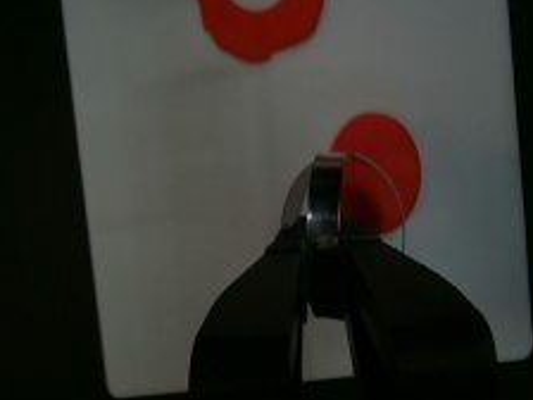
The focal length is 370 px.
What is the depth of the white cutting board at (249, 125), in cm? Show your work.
Physical span ≈ 26.8 cm
Edges: (79, 141), (513, 101)
Apparent span = √((513 - 79)² + (141 - 101)²) = 436 px
Distance = focal length × physical span / apparent span = 370 × 26.8 / 436 = 22.7 cm
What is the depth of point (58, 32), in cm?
24.5
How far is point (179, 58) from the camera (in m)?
0.232
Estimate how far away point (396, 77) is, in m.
0.216
